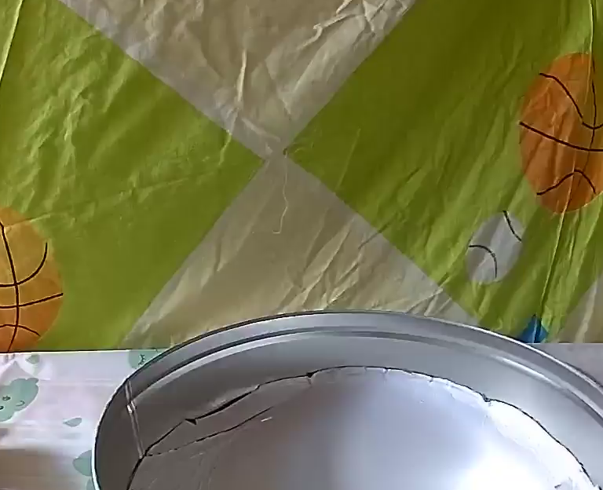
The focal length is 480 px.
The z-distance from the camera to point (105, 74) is 326 mm.
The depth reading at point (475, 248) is 432 mm.
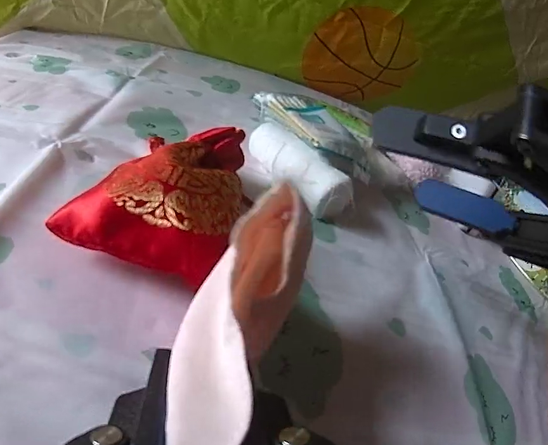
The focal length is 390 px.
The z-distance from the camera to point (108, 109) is 265 mm.
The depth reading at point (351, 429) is 130 mm.
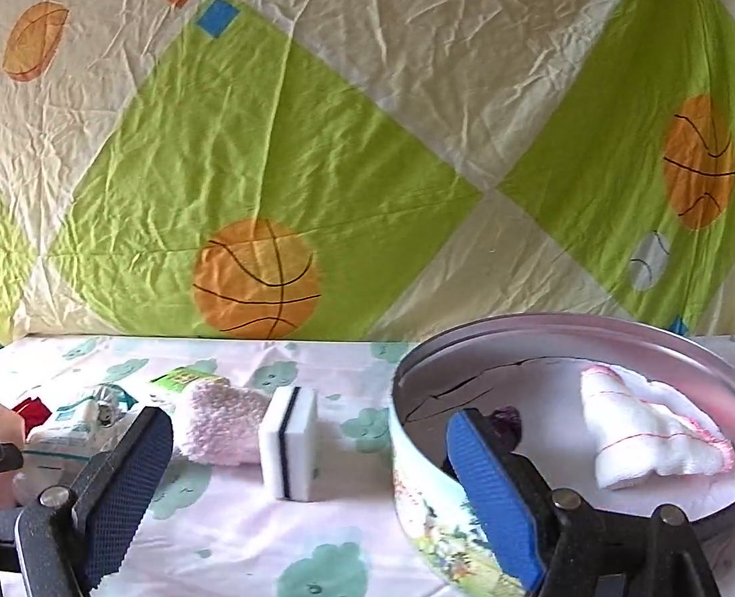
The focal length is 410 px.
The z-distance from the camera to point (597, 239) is 412 mm.
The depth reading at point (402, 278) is 436 mm.
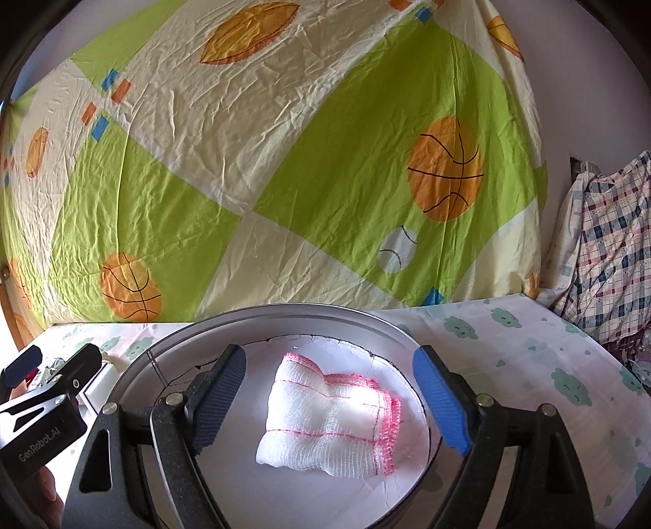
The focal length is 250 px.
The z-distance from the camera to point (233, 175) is 290 mm.
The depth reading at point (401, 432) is 167 mm.
